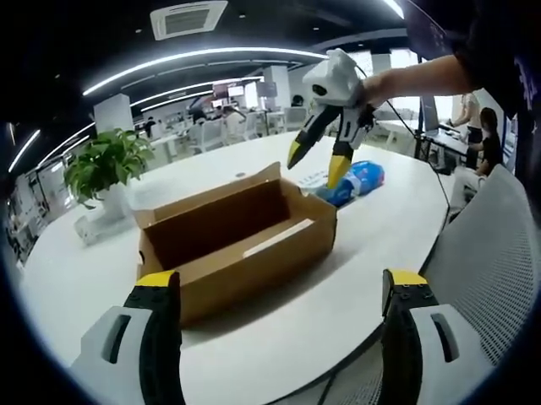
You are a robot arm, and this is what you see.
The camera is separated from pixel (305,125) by 0.286 meters.
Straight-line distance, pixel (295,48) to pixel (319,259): 5.884 meters.
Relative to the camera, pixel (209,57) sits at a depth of 3.659 meters.
